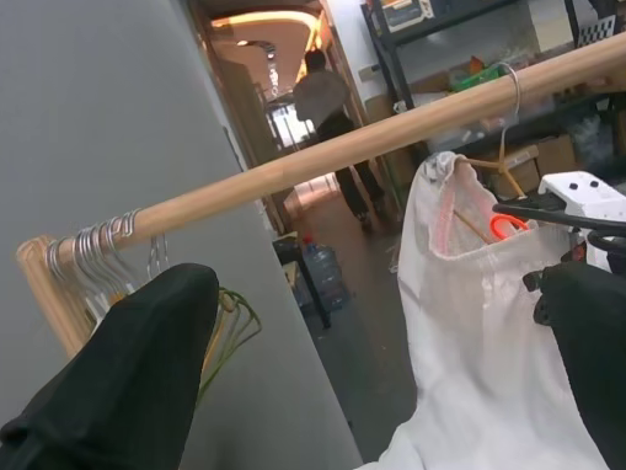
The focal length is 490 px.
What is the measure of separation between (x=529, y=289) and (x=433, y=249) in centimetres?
7.4

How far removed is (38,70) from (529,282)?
2.000 ft

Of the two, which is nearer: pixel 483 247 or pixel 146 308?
pixel 146 308

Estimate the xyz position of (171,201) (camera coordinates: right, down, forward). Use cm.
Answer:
(-11.4, -2.7, 40.2)

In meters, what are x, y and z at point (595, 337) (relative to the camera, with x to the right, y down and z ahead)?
(0.047, 0.017, 0.078)

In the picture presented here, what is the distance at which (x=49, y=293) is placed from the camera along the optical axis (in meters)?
0.43

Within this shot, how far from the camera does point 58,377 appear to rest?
65mm

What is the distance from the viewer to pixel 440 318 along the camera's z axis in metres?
0.39

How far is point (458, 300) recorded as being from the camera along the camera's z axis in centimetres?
37.5

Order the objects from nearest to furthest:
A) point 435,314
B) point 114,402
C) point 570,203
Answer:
point 114,402
point 570,203
point 435,314

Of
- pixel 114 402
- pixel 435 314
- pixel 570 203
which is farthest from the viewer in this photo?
pixel 435 314

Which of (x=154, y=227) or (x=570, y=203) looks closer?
(x=570, y=203)

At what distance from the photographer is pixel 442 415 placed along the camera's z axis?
1.327ft

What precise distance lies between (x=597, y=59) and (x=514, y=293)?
0.17 m

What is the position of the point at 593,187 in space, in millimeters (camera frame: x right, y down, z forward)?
(188, -32, 313)

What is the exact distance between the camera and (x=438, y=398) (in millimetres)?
403

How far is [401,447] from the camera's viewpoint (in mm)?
437

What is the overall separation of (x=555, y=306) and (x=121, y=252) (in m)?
0.40

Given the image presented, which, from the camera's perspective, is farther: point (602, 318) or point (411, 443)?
point (411, 443)

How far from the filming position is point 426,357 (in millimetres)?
401

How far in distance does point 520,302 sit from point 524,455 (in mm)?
128

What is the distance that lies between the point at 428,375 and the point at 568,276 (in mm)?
338

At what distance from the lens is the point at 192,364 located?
0.09m
